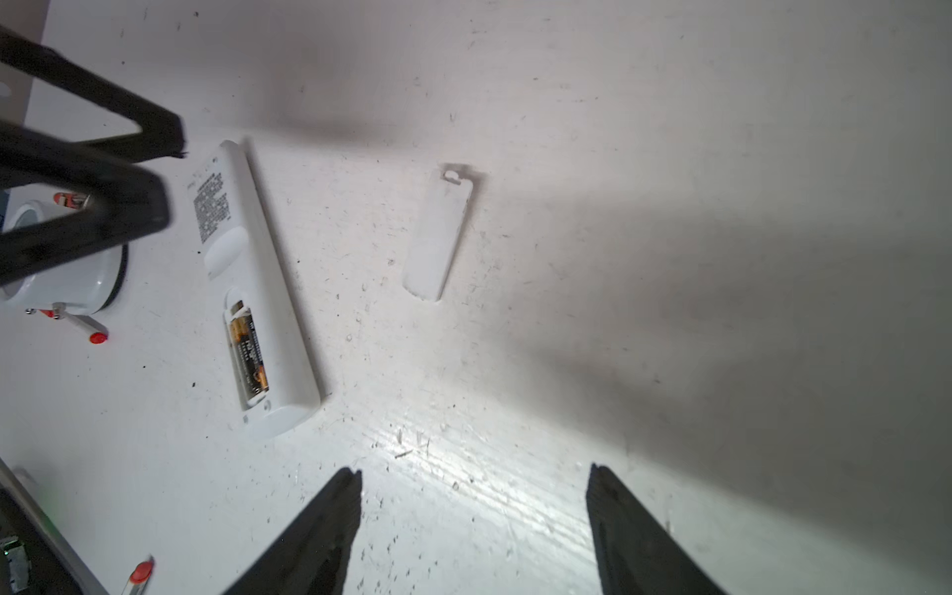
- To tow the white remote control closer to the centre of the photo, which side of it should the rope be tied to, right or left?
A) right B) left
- A)
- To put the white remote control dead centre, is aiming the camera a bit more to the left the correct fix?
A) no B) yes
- B)
